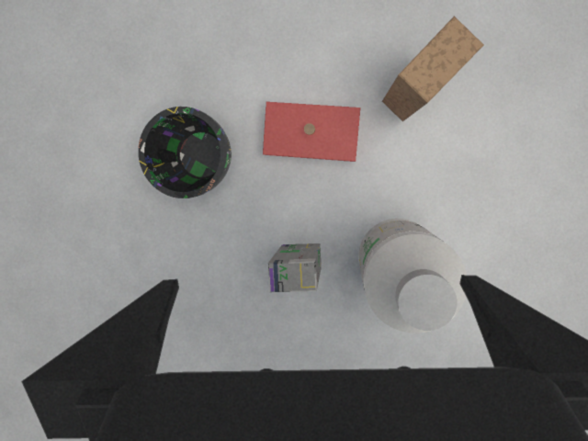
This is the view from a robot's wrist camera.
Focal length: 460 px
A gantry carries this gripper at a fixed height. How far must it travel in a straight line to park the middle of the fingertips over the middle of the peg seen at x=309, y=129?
around 74 mm
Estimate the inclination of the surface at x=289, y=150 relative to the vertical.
around 90°
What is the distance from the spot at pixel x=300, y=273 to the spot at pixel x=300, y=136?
around 109 mm
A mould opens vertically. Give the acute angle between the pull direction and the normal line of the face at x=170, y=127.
around 79°
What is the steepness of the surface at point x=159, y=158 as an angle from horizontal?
around 79°
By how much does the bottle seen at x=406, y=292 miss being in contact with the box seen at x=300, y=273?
around 30 mm
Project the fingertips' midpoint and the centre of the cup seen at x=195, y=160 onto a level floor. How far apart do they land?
around 117 mm
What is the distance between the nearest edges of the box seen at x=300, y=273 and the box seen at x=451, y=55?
around 114 mm
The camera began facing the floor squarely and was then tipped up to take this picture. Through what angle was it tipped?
around 9°
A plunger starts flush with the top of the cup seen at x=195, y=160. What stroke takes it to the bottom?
around 46 mm
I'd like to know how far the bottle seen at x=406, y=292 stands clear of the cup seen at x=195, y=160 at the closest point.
around 113 mm
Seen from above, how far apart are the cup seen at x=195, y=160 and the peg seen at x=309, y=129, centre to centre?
around 90 mm
